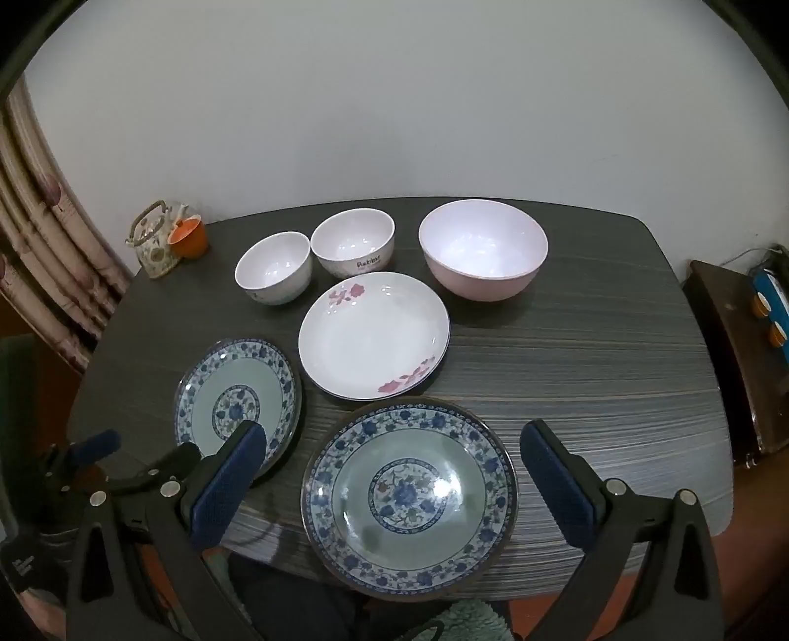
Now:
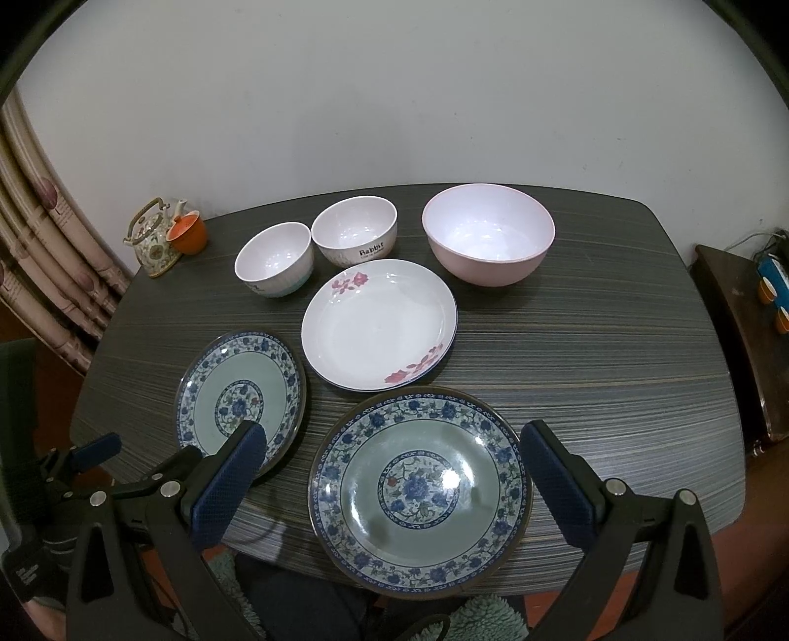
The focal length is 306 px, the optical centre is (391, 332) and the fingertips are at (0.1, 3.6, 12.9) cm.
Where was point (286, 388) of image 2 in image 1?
[283, 395]
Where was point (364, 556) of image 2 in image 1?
[353, 558]
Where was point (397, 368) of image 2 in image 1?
[390, 378]
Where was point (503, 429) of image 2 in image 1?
[490, 440]
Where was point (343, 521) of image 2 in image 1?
[334, 525]
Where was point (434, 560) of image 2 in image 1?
[421, 564]
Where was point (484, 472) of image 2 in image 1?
[471, 481]
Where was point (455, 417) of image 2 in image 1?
[444, 427]
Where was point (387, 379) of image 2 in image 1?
[380, 389]
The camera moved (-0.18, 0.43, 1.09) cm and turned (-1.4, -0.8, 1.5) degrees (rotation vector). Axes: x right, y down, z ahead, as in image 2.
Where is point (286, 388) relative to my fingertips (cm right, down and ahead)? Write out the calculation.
Match in image 1: (283, 395)
Lens distortion: small
With the camera's turn undone = (283, 395) rotated by (1.4, 0.8, -1.5) degrees = (290, 390)
Shift in x = 290 - 286 = 4 px, too small to triangulate
Estimated depth ≈ 30.4 cm
Right of the camera ≈ -11.0 cm
Down from the camera ≈ 5.9 cm
Offset = (right, down, depth) - fingertips = (-11.0, 5.9, 30.4) - (0.1, 3.6, 12.9) = (-11.1, 2.3, 17.5) cm
Is that point where the fingertips would close? no
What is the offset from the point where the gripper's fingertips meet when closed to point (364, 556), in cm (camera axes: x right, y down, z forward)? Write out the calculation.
Match in image 1: (353, 558)
Lens distortion: too large to triangulate
Estimated depth ≈ 20.3 cm
Right of the camera ≈ -2.3 cm
Down from the camera ≈ 18.6 cm
Offset = (right, down, depth) - fingertips = (-2.3, 18.6, 20.3) - (0.1, 3.6, 12.9) = (-2.4, 15.0, 7.4) cm
Is that point where the fingertips would close? no
